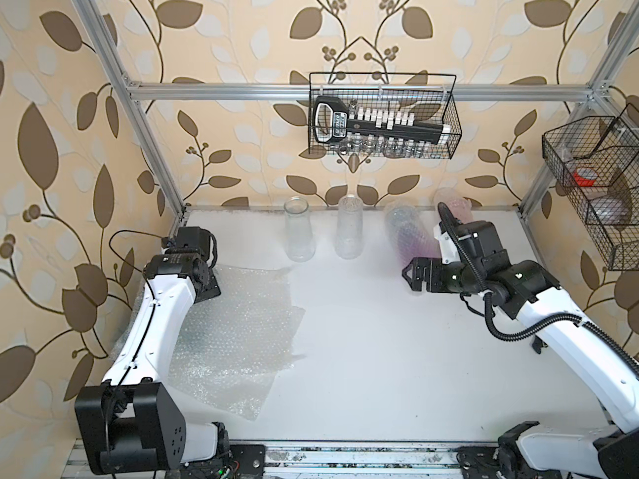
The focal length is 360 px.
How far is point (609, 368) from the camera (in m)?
0.44
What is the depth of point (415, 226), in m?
1.05
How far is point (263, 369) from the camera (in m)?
0.88
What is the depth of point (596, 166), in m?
0.89
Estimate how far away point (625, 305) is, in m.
0.86
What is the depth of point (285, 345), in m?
0.91
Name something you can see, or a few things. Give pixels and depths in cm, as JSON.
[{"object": "black side wire basket", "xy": [622, 179], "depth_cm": 81.6}]
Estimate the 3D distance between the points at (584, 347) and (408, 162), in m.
0.79
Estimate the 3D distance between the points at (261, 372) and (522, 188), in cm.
99.1
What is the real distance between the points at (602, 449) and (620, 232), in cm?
61.8
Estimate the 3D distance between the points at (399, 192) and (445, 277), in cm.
59.2
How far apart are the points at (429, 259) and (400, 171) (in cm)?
53.2
